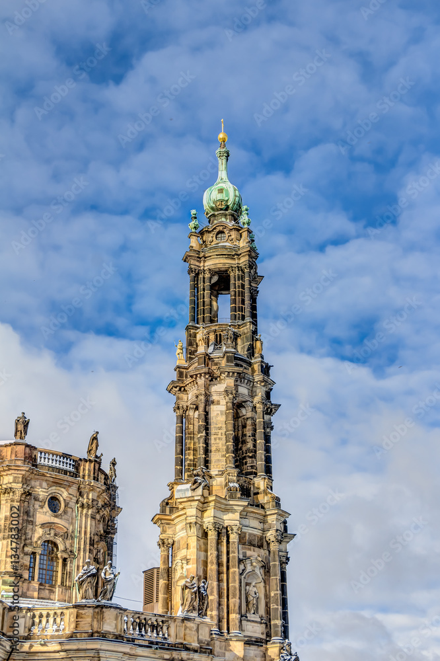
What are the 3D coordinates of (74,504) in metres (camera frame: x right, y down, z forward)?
(-8.37, 10.01, 52.31)

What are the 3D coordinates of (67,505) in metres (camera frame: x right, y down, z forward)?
(-8.73, 10.06, 51.97)

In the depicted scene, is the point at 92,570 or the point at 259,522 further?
the point at 259,522

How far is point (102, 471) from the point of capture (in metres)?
54.0

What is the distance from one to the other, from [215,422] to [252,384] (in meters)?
4.17

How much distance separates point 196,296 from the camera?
201 feet

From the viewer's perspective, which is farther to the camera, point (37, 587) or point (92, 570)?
point (37, 587)

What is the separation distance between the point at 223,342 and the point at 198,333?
1.82 meters

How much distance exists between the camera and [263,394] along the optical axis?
57.9 m

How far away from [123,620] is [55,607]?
3115 millimetres

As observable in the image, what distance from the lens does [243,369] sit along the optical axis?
188 feet

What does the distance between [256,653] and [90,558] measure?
10678 mm

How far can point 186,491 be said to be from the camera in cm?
5178

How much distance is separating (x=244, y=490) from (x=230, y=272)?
50.7ft

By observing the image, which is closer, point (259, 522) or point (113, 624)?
point (113, 624)

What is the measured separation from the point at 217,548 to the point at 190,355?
13779 mm

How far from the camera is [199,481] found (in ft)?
171

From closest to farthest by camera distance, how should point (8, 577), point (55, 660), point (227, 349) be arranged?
point (55, 660), point (8, 577), point (227, 349)

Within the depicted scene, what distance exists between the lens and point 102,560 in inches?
2092

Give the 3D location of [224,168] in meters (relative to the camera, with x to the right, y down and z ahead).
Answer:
(0.37, -12.02, 67.19)

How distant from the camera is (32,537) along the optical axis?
164 ft

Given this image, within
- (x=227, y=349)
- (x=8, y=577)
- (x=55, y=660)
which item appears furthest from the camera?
(x=227, y=349)

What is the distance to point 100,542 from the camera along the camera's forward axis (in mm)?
53281
